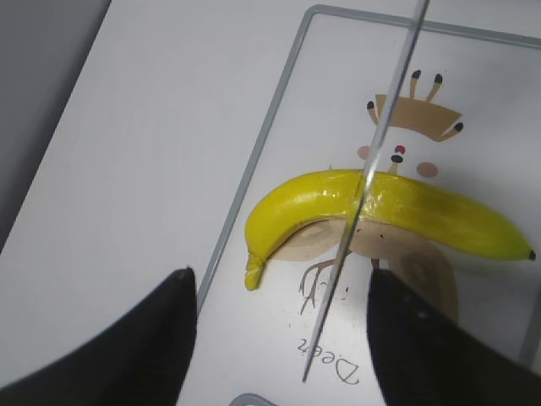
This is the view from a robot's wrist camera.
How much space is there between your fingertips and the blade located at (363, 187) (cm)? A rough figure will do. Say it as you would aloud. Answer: Seventeen centimetres
